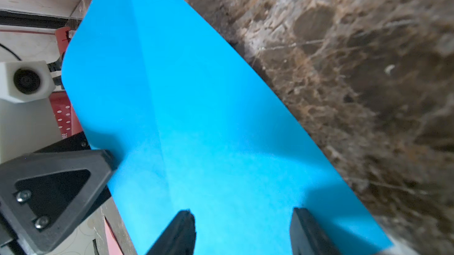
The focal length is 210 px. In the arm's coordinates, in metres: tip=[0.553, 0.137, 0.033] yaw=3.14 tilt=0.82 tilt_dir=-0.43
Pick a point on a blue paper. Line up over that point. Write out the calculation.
Blue paper: at (214, 151)
Going straight down, the gripper lands at: (261, 207)
Offset right in the picture ≈ -0.028 m
Offset up in the picture ≈ 0.022 m
Picture right, in the arm's axes = (cos(yaw), sin(yaw)) = (cos(3.14), sin(3.14)) = (-1.000, 0.002)
Picture up, in the arm's axes = (-sin(yaw), cos(yaw)) = (-0.002, -1.000)
Move = offset right · picture right + offset up · picture up = -0.028 · (-1.000, 0.002) + 0.022 · (-0.002, -1.000) = (0.028, -0.022) m
Target = tip + move = (0.553, 0.137) + (0.028, -0.022) = (0.581, 0.115) m
Distance to move = √(0.028² + (-0.022)²) = 0.036 m
Lined up already (within 0.02 m)? 0.036 ≥ 0.02, so no
